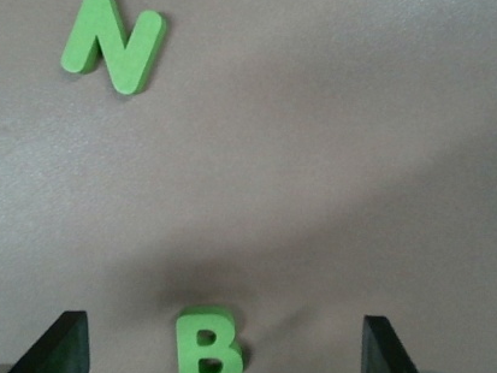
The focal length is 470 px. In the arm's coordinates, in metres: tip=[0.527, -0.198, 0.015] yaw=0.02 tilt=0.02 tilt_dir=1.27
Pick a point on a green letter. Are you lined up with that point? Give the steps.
Green letter: at (209, 357)
Where the gripper would land: (227, 322)
Offset right in the picture ≈ -0.008 m
Offset up in the picture ≈ -0.015 m
Picture right, in the arm's axes = (cos(yaw), sin(yaw)) = (cos(0.02), sin(0.02)) = (1.000, 0.020)
Picture up, in the arm's axes = (-sin(yaw), cos(yaw)) = (-0.020, 1.000)
Move = offset right × picture right + offset up × picture up = -0.008 × (1.000, 0.020) + (-0.015) × (-0.020, 1.000) = (-0.008, -0.015) m
New position = tip + move = (0.527, -0.198) + (-0.008, -0.015) = (0.519, -0.213) m
Length of the move = √((-0.008)² + (-0.015)²) = 0.017 m
Lined up (within 0.02 m)? 0.017 < 0.02, so yes
